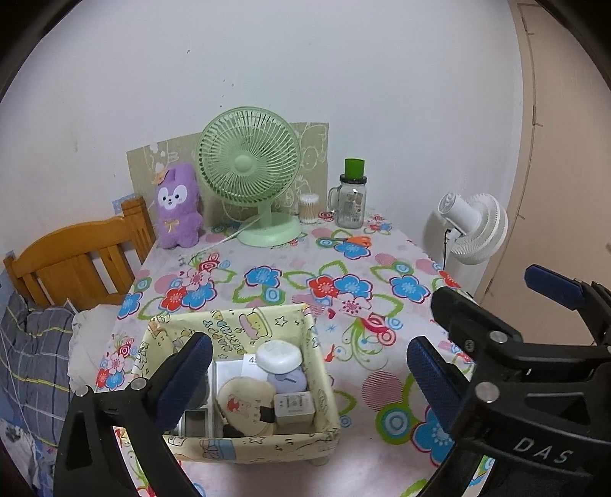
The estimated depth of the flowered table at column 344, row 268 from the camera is 0.485 m.
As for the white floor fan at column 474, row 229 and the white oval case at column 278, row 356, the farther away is the white floor fan.
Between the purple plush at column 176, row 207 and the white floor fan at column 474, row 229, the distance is 0.944 m.
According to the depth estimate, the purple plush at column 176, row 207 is 0.516 m from the camera.
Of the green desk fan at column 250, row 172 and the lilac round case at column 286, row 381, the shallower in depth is the lilac round case.
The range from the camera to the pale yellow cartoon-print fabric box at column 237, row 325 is 0.258 m.
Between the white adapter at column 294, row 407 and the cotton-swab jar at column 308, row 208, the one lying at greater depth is the cotton-swab jar.
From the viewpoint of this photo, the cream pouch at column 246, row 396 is 0.222 m away.
